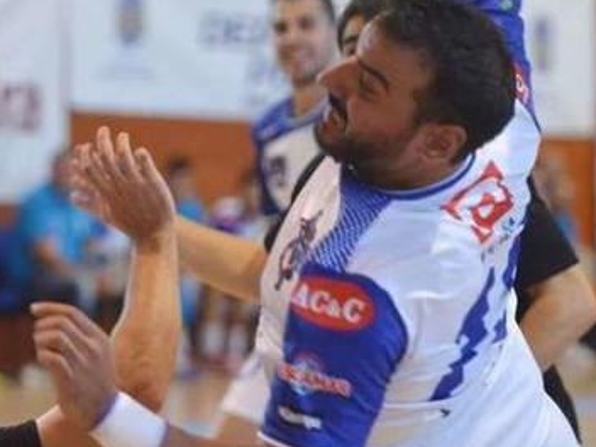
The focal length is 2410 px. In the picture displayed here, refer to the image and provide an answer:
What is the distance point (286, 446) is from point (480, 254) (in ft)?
1.59

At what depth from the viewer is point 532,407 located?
423 cm

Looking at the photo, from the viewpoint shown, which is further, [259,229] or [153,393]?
[259,229]

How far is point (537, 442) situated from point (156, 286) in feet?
2.40

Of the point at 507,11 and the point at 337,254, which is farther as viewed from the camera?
the point at 507,11

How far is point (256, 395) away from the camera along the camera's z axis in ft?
23.2

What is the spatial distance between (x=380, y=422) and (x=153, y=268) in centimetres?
48

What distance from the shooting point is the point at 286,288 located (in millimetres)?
4005

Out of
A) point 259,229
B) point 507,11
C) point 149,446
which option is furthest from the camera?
point 259,229

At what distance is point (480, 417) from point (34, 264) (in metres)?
13.8

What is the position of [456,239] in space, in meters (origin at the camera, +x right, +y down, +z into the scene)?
(0.26, 0.03, 3.90)

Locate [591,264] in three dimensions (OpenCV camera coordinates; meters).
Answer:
(2.64, 0.37, 21.51)

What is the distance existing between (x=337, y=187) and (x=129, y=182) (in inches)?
14.0

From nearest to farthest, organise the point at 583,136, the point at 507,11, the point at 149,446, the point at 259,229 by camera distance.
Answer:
the point at 149,446 < the point at 507,11 < the point at 259,229 < the point at 583,136

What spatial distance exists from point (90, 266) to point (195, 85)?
2319mm

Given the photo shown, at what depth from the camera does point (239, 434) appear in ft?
22.8

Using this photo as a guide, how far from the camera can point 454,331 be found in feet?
12.8

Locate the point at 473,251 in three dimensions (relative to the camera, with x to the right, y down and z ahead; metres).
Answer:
(0.29, 0.05, 3.93)

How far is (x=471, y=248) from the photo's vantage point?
392cm

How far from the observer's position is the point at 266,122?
7217 mm

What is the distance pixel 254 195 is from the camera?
18.3 m

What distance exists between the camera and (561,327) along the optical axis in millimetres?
5197
